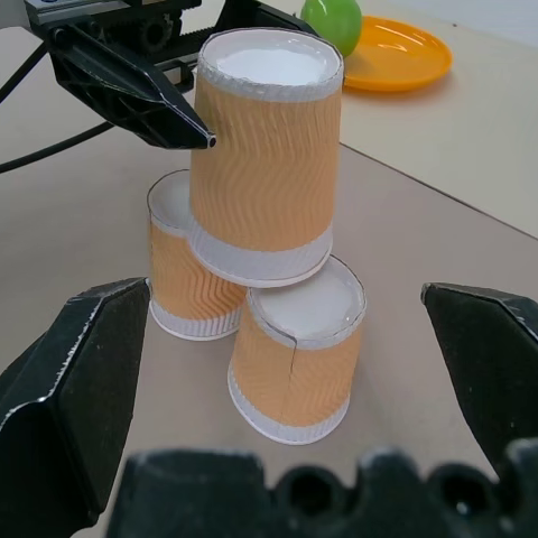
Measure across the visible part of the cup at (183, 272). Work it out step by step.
Actual span ≈ 9.6 cm
Edge pixels: (147, 196), (215, 338)
Apparent span = √((215 - 147)² + (338 - 196)²) = 157 px
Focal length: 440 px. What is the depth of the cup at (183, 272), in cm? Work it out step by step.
Depth = focal length × actual span / apparent span = 440 × 9.6 / 157 = 26.9 cm
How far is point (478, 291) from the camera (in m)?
0.085
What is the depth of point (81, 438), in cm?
6.2
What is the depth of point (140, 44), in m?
0.196
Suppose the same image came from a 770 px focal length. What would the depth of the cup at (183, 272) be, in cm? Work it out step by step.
Depth = focal length × actual span / apparent span = 770 × 9.6 / 157 = 47.1 cm
